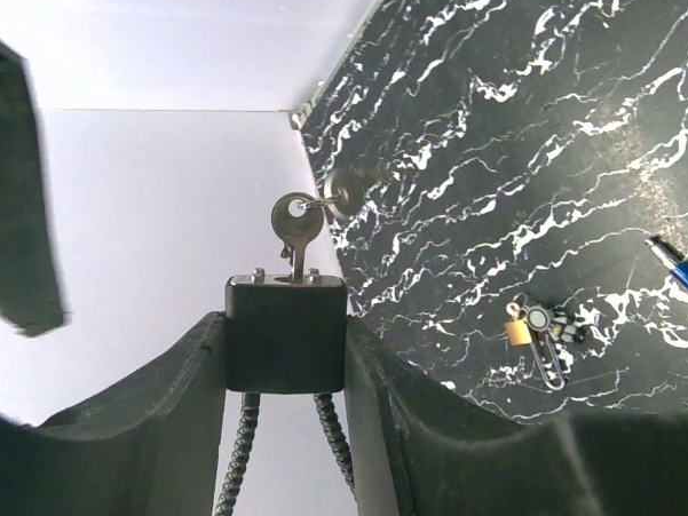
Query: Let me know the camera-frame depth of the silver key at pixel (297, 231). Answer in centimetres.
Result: 14.1cm
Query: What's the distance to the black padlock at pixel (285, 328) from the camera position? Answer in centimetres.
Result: 13.1cm
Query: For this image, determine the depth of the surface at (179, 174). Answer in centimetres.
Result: 86.0cm
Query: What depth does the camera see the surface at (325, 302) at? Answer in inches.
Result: 5.2in
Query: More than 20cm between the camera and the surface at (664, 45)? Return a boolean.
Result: True
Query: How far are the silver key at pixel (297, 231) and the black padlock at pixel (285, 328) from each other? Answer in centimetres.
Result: 2.8cm
